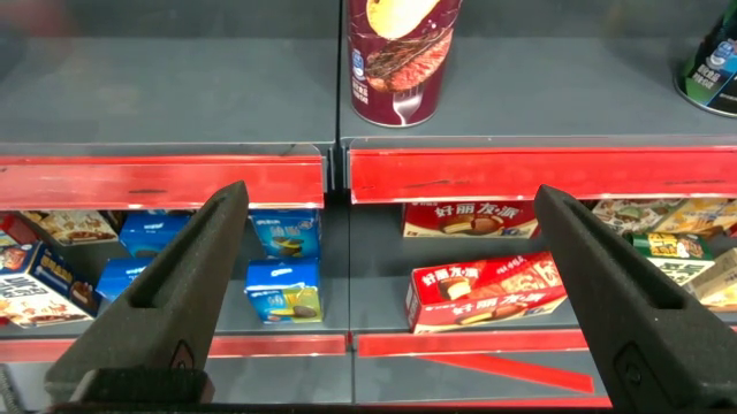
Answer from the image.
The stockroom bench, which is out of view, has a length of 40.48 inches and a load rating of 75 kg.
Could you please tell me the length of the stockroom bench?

40.48 inches

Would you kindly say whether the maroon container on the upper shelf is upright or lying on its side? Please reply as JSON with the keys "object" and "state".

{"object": "maroon container", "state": "upright"}

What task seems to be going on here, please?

A gripper seems to be reaching toward store shelves to pick up or arrange packaged snacks.

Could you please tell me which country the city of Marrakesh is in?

Marrakesh is in Morocco.

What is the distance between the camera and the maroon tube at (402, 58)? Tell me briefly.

About 22 centimeters from the camera.

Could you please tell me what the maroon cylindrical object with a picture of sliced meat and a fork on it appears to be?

It appears to be a cylindrical canister of snacks, such as potato chips.

